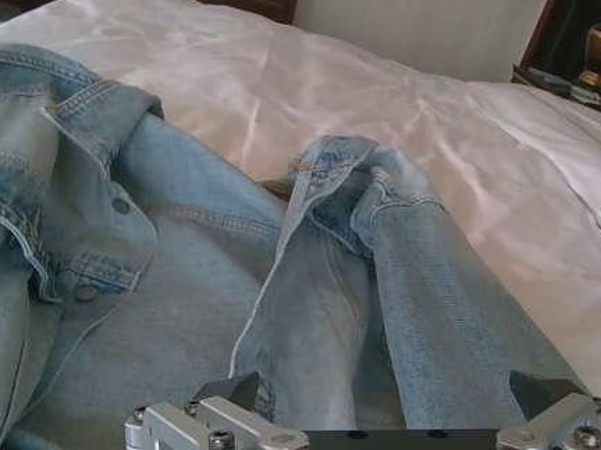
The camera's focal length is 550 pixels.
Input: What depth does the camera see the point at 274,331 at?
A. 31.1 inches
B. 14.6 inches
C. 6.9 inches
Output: B
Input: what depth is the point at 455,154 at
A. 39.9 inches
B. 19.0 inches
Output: A
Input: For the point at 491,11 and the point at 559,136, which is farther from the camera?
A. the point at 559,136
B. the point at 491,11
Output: B
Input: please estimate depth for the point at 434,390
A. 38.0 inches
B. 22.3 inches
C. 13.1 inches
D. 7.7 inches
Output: C
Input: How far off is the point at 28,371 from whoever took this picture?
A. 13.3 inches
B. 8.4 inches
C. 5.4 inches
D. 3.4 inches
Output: A
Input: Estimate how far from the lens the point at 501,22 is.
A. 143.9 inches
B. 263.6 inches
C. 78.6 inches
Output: A
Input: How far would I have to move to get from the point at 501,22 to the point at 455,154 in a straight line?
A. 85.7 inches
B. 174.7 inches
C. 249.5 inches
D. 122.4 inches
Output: D
